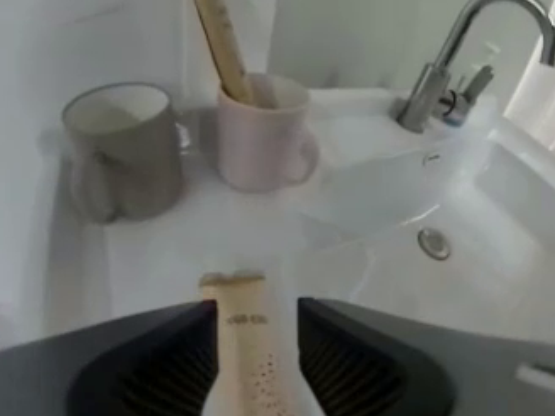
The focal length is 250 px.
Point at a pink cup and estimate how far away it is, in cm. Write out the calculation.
Location: (266, 147)
Edges: (219, 132), (310, 132)
Size in the image = 310 - 219 = 91 px
Physical size: about 8.0 cm
Depth = focal length * physical size / size in the image = 250 * 8.0 / 91 = 22.0 cm
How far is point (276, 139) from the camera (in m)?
0.205
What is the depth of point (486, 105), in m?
0.554
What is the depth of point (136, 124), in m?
0.152
